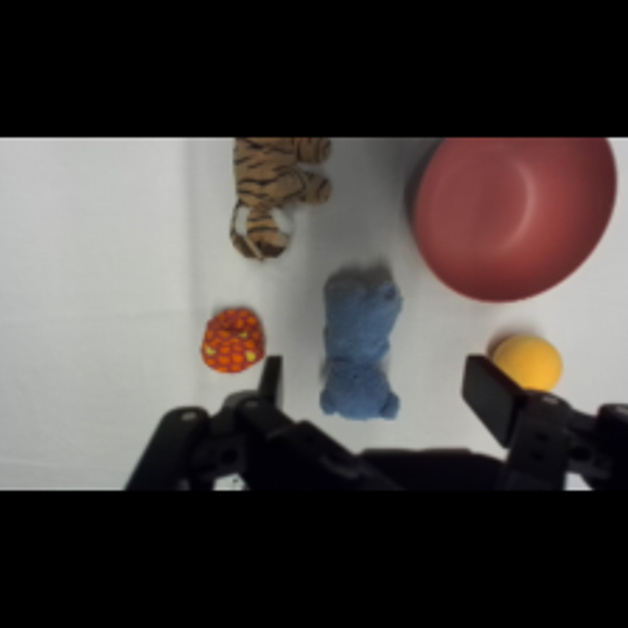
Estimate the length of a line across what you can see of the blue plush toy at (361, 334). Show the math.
Actual span ≈ 14.5 cm
Opposite edges: (361, 278), (361, 419)
Span in the image = 419 − 278 = 141 px
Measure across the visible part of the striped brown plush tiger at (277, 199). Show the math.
Actual span ≈ 8.4 cm
Opposite edges: (239, 199), (326, 199)
Span in the image = 326 − 239 = 87 px
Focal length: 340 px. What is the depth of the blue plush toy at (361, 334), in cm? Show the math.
Distance from the camera = focal length × actual span / span in the image = 340 × 14.5 / 141 = 35.0 cm
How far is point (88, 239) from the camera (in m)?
0.370
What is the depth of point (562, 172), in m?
0.316
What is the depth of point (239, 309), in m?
0.383
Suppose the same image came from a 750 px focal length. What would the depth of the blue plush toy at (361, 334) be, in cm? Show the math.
Distance from the camera = focal length × actual span / span in the image = 750 × 14.5 / 141 = 77.1 cm
